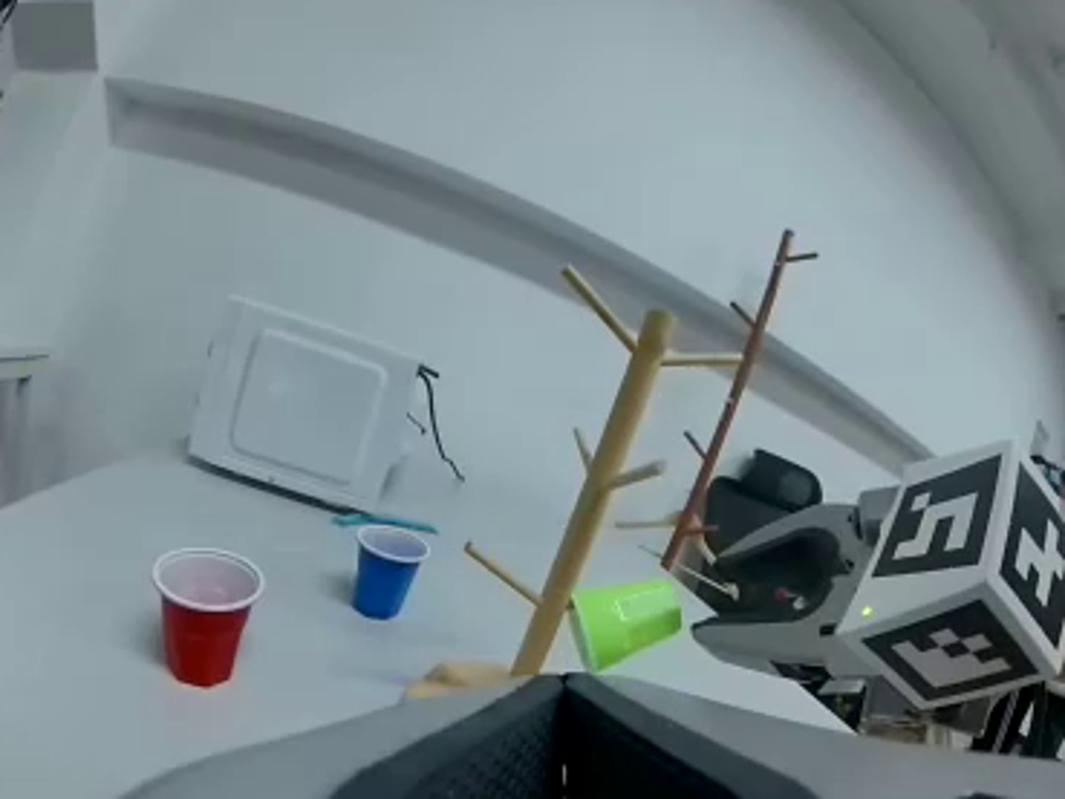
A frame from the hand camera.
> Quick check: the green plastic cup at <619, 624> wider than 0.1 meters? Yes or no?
No
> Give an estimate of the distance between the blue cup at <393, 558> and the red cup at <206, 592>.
They're about 0.164 meters apart.
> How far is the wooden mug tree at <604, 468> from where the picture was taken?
The depth is 0.288 meters.
